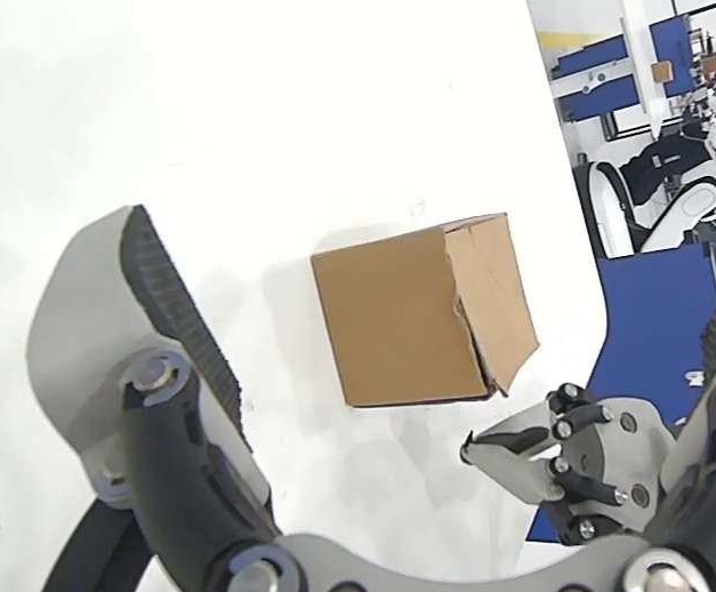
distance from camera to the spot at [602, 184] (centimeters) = 238.5
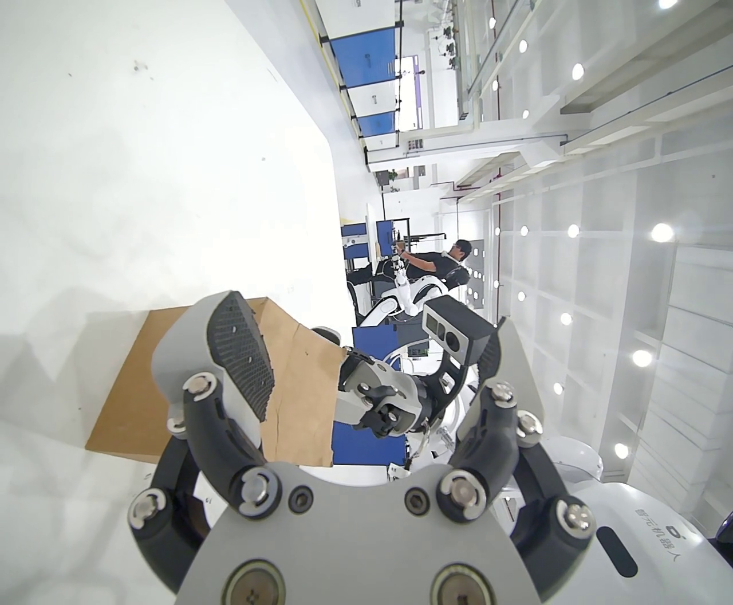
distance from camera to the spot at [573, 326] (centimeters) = 464.6
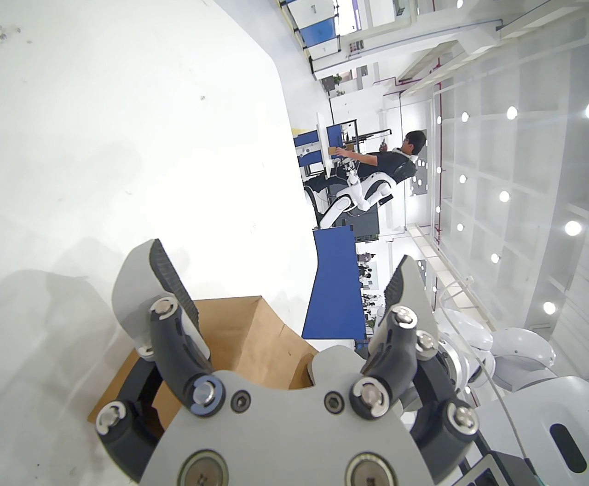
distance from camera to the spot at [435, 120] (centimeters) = 574.5
